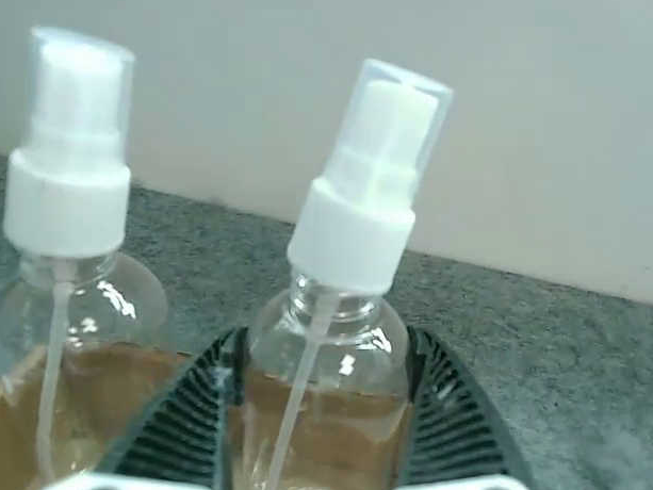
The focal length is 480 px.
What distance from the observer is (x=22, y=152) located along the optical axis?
0.099 m

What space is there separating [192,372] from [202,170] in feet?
0.855

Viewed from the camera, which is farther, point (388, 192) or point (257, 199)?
point (257, 199)

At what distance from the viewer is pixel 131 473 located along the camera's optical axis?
77mm

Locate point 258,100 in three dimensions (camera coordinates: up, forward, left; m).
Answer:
(0.092, 0.308, 0.043)

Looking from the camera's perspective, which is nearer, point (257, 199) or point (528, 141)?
point (528, 141)

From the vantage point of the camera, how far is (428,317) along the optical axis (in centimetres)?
26.4

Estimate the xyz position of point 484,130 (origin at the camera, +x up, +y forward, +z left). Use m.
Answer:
(0.067, 0.279, -0.092)

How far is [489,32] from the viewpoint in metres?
0.254

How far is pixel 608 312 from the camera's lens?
0.284m

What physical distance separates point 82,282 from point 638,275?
12.24 inches

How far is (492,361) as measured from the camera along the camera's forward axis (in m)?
0.241

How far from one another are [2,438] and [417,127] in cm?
15.7

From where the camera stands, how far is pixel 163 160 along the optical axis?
0.347 m

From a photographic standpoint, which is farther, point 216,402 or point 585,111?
point 585,111

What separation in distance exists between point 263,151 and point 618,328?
243 millimetres

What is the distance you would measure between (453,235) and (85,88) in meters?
0.258

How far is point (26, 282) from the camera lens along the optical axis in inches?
4.54

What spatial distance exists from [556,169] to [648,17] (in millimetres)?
86

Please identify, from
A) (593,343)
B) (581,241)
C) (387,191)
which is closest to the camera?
(387,191)

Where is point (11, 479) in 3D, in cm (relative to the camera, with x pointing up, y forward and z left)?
(-7.6, 15.7, 10.2)

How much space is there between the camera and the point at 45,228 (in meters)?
0.101

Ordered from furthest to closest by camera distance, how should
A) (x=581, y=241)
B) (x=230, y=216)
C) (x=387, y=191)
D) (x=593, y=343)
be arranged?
(x=230, y=216) > (x=581, y=241) > (x=593, y=343) > (x=387, y=191)
